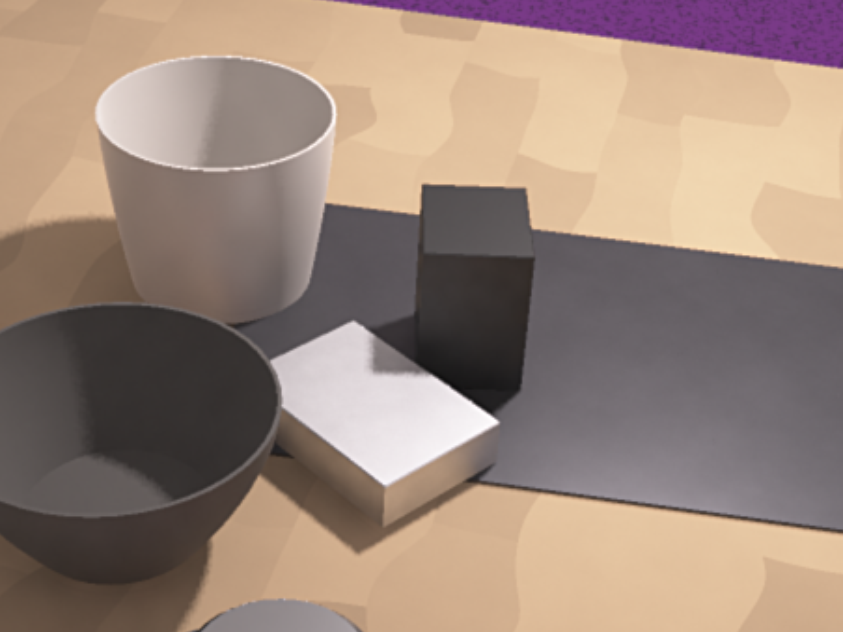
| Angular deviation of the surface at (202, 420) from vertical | 30 deg |
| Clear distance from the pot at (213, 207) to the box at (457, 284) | 2 inches |
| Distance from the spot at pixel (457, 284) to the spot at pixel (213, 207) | 6 inches |
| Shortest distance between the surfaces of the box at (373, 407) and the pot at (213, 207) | 2 inches |
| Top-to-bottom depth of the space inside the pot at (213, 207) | 4 inches |
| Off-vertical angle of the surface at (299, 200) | 6 deg |
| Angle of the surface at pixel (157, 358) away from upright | 22 deg |
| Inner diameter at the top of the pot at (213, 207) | 5 inches |
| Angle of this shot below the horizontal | 35 deg |
